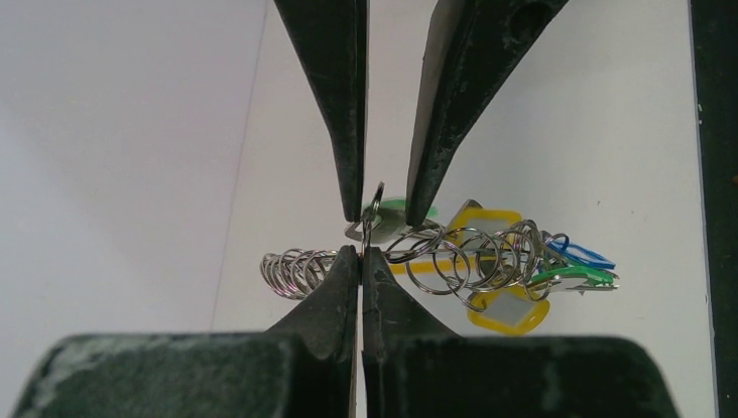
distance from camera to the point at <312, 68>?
The depth is 0.099 m.
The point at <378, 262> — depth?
0.128 m, roughly.
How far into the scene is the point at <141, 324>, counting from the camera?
It's 0.684 m away.
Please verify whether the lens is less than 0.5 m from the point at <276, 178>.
no
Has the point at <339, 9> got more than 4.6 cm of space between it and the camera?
yes
